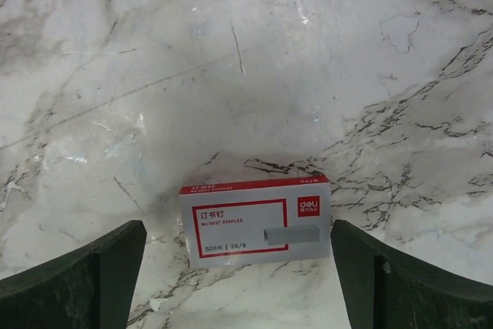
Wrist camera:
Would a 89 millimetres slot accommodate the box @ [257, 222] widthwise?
yes
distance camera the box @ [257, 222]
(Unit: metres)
0.156 metres
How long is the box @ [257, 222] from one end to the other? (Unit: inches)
2.7 inches
